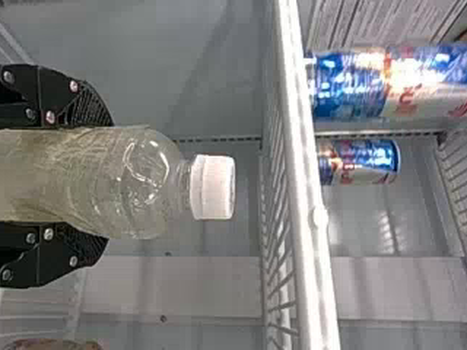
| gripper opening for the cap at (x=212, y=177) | 20 mm. |
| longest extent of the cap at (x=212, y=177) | 29 mm. |
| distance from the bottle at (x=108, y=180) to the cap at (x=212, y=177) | 44 mm. |
